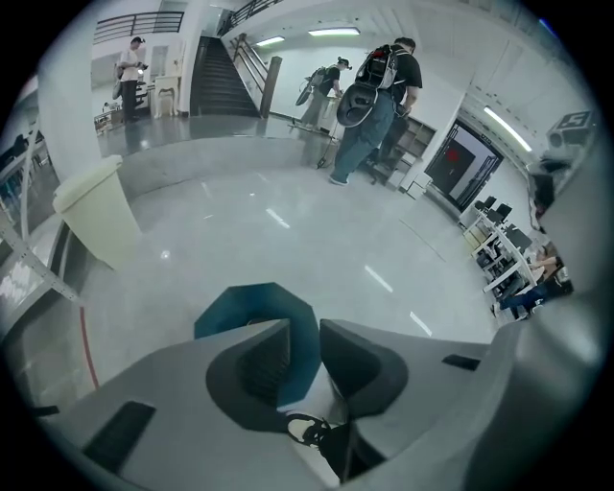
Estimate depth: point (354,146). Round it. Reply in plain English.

1.29 meters.

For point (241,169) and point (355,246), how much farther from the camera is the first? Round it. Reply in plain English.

About 0.23 meters.

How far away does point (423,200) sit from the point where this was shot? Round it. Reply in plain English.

About 2.91 meters from the camera.

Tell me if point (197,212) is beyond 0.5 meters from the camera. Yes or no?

yes

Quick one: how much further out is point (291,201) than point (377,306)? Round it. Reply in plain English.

My estimate is 0.37 meters.

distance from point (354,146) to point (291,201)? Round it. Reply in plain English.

About 0.97 meters apart.

